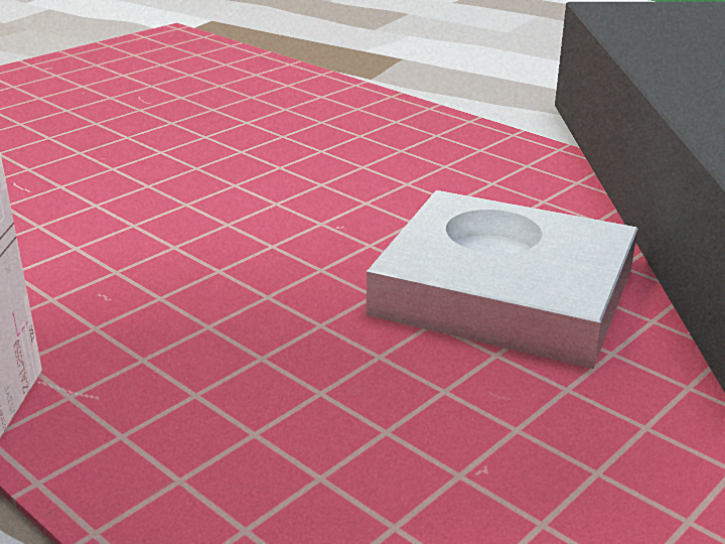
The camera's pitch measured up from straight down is 60°.
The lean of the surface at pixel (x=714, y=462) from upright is 90°.
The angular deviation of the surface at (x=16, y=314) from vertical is 0°.
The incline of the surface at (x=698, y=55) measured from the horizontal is 0°.
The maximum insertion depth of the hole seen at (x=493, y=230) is 0.3 inches.
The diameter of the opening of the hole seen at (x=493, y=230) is 1.1 inches.
